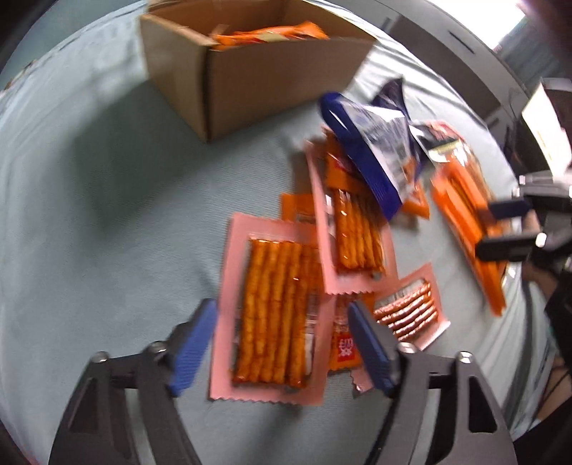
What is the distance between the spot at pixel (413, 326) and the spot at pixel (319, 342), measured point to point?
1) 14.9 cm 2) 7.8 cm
2
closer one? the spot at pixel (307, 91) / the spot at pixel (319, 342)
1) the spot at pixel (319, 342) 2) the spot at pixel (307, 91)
1
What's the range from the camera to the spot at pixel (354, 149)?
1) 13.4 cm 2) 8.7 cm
1
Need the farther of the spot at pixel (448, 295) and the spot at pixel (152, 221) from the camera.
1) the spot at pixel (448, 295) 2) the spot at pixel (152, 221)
1
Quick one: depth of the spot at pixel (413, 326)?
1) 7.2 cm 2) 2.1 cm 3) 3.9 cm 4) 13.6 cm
4
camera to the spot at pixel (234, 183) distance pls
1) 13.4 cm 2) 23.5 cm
1
